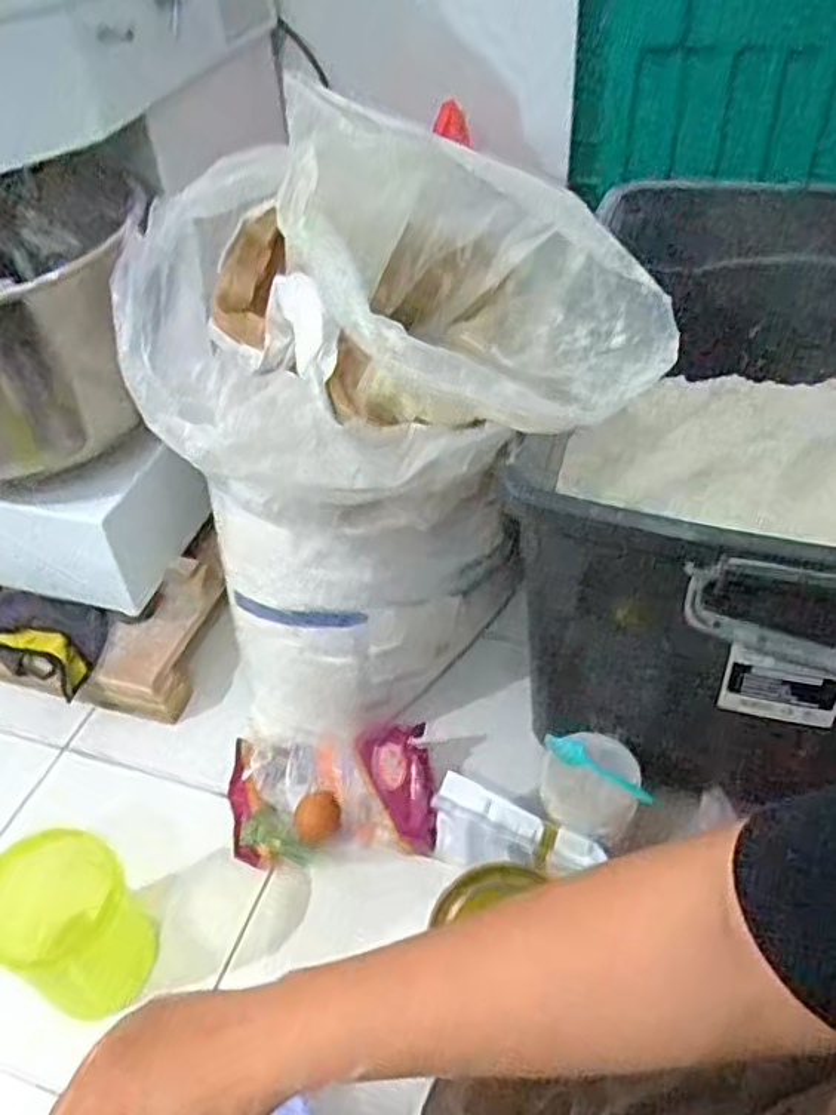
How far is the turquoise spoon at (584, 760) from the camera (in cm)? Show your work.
Edges: (548, 734), (644, 804)
Actual size parallel to the image plane ~ 10.7 cm
Apparent size = sqrt((644 - 548)**2 + (804 - 734)**2) = 119 px
Focal length ~ 840 px
Distance = focal length * actual size / apparent size = 840 * 10.7 / 119 = 75.5 cm
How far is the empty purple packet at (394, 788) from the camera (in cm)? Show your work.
Edges: (392, 725), (419, 855)
Actual size parallel to the image plane ~ 13.8 cm
Apparent size = sqrt((419 - 392)**2 + (855 - 725)**2) = 133 px
Distance = focal length * actual size / apparent size = 840 * 13.8 / 133 = 87.2 cm
